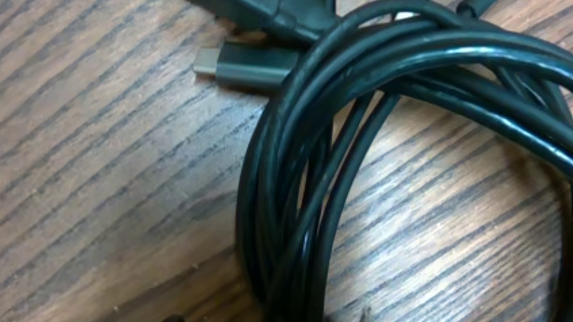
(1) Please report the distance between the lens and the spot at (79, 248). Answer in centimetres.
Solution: 11.9 centimetres.
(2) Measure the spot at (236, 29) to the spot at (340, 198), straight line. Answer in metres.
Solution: 0.057 metres.
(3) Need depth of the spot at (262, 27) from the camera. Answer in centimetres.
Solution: 10.8 centimetres.
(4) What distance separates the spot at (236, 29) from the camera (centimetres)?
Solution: 12.6 centimetres.
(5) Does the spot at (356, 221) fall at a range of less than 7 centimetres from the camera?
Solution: No.
